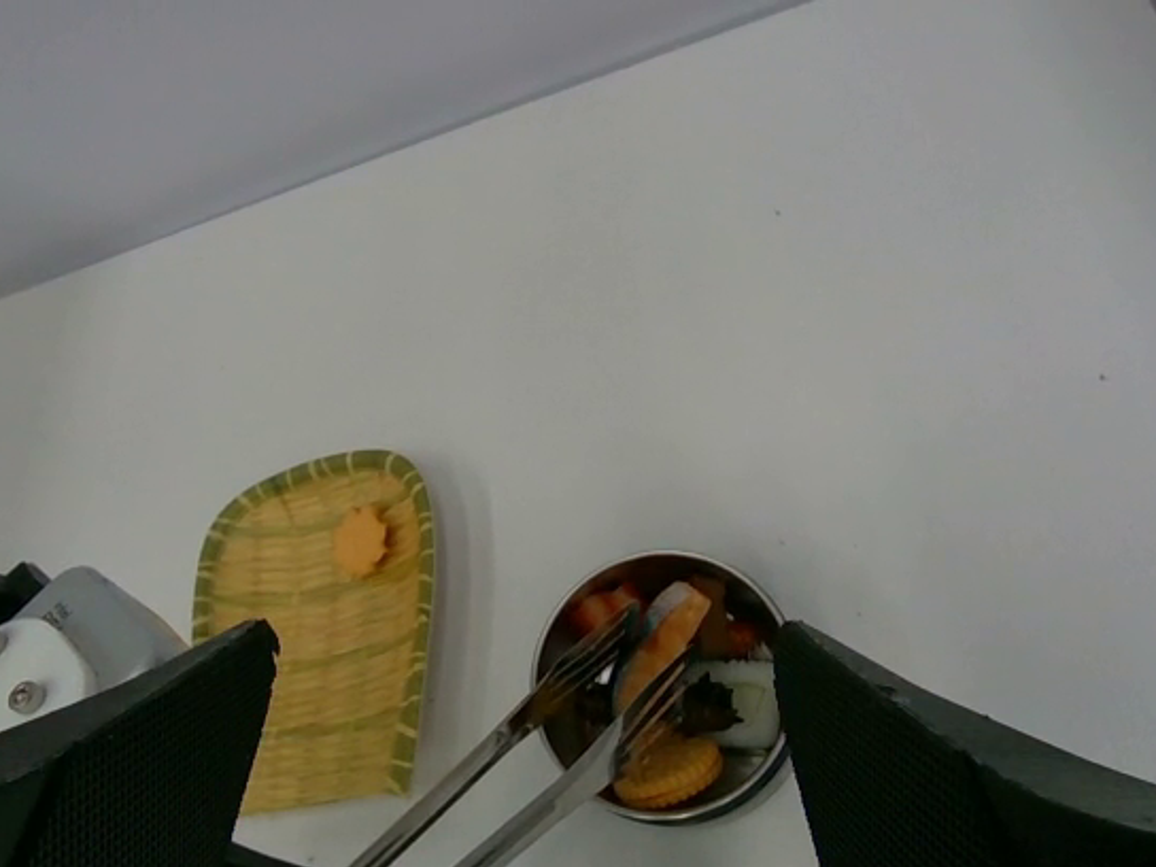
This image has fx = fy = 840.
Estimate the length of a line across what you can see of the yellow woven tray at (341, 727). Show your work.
Real size ≈ 20.5 cm
Edges: (313, 462), (313, 802)
Size in pixels = 802 - 462 = 340 px
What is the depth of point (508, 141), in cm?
62.8
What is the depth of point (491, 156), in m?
0.629
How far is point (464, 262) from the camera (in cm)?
59.4
